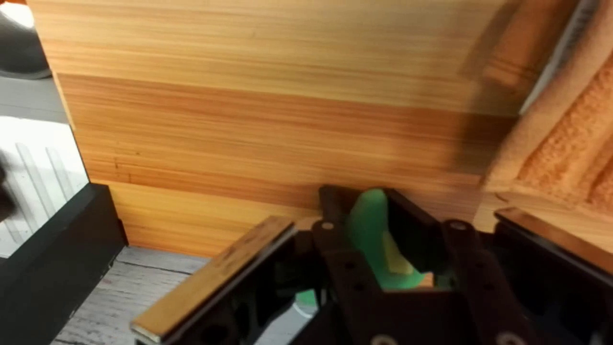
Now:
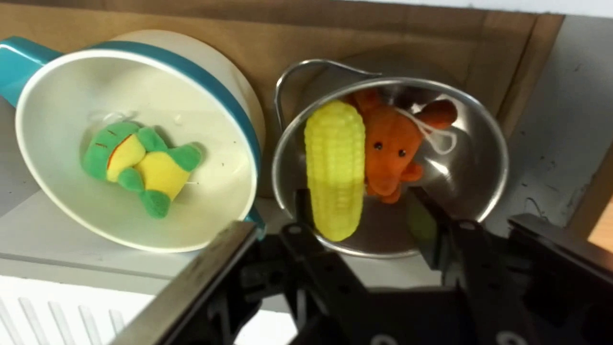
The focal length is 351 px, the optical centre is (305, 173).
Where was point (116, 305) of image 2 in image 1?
out of view
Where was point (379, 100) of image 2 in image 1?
out of view
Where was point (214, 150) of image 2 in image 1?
out of view
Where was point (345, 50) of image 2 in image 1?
out of view
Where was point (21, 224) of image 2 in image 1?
out of view
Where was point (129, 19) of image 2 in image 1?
out of view
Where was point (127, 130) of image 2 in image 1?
out of view
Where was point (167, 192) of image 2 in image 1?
out of view
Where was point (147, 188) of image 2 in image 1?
out of view
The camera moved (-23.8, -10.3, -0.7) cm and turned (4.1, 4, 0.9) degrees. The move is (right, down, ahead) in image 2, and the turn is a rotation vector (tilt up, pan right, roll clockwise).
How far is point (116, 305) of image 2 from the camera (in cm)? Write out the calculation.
In image 1: out of view, so can't triangulate
Estimated depth ≈ 19.8 cm
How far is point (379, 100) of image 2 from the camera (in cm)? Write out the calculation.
In image 1: out of view, so can't triangulate
Estimated depth ≈ 19.7 cm
